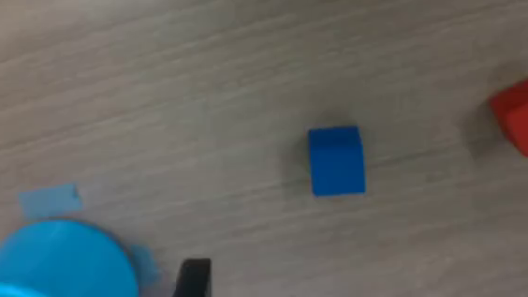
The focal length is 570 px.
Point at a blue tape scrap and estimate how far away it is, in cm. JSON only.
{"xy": [50, 200], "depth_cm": 31.4}
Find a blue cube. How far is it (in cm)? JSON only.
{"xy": [336, 161], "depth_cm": 27.2}
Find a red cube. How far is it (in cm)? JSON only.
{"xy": [526, 115], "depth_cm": 26.3}
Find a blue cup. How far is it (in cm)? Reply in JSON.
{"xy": [52, 261], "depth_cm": 27.3}
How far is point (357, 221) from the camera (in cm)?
30.9
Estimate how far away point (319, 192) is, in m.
0.27
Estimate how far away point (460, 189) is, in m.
0.30
